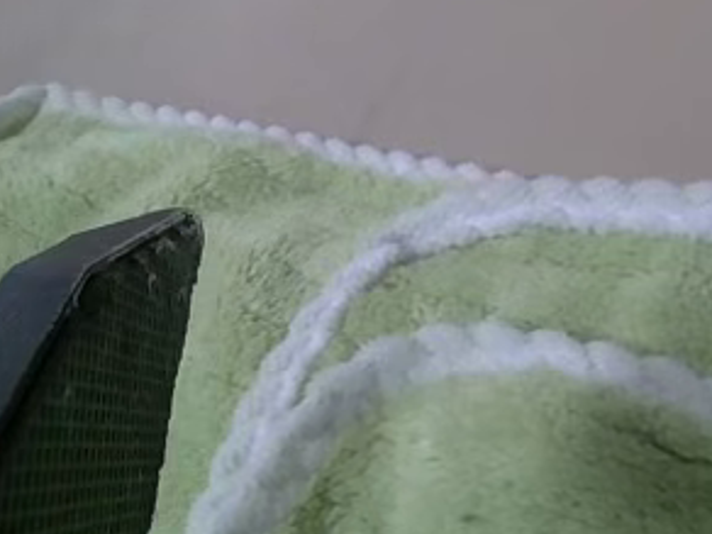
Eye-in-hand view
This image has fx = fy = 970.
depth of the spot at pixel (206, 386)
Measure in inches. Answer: 6 in.
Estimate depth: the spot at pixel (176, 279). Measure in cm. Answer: 10 cm.
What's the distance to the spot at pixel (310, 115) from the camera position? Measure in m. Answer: 0.22 m.
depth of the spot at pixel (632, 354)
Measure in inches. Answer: 5 in.
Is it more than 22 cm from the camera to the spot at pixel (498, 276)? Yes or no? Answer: No.
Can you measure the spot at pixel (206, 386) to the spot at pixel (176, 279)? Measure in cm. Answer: 7 cm.
